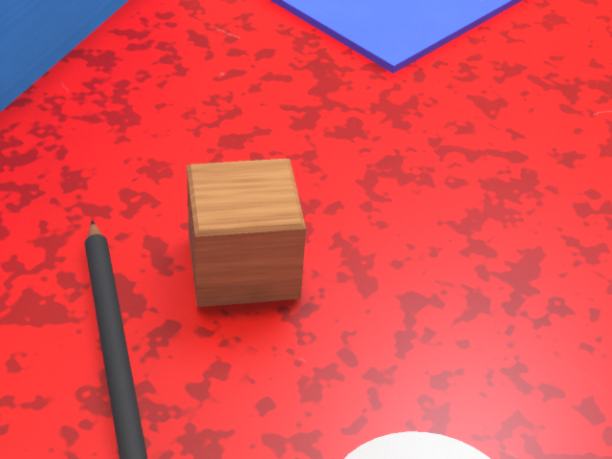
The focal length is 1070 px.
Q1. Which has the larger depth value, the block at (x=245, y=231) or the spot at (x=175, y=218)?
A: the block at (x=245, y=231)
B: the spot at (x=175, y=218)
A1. B: the spot at (x=175, y=218)

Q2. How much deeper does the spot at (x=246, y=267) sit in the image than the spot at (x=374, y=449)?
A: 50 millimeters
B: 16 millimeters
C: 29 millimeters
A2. A: 50 millimeters

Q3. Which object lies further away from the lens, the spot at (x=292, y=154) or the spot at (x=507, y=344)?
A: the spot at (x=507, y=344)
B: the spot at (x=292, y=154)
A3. B: the spot at (x=292, y=154)

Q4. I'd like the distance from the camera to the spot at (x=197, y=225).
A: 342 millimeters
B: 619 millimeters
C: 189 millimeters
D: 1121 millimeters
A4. A: 342 millimeters

